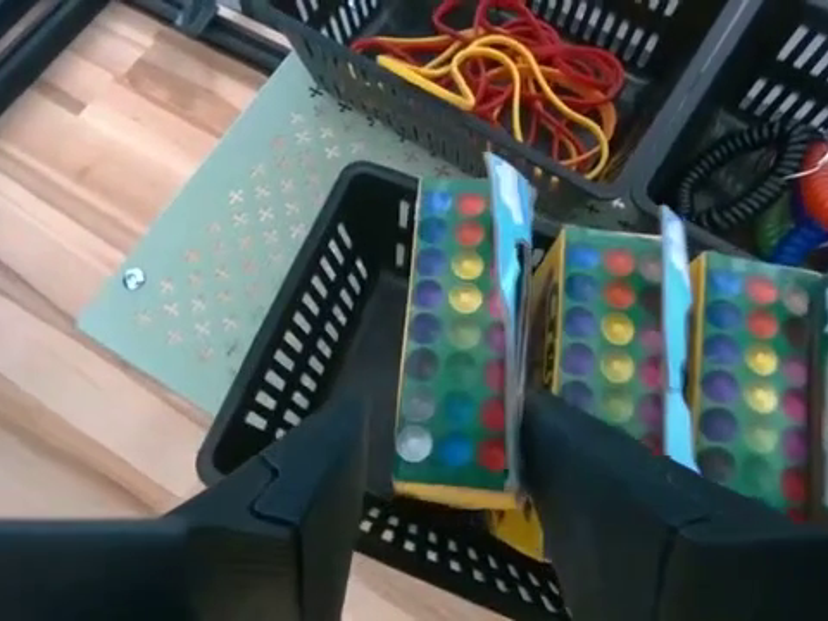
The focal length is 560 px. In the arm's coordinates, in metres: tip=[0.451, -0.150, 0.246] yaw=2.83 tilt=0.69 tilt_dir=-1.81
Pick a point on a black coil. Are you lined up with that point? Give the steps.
Black coil: at (789, 137)
Where the gripper would land if lowered straight down: (457, 412)
Error right in the image ≈ 0.131 m
Error up in the image ≈ 0.116 m
Image right, in the arm's axes = (cos(yaw), sin(yaw)) = (cos(2.83), sin(2.83)) = (-0.952, 0.307)
Image up, in the arm's axes = (-sin(yaw), cos(yaw)) = (-0.307, -0.952)
Move = error right × image right + error up × image up = 0.131 × (-0.952, 0.307) + 0.116 × (-0.307, -0.952) = (-0.160, -0.070) m
New position = tip + move = (0.451, -0.150) + (-0.160, -0.070) = (0.291, -0.220) m
Distance to move = √((-0.160)² + (-0.070)²) = 0.175 m
Lined up (within 0.02 m)? 0.175 ≥ 0.02, so no
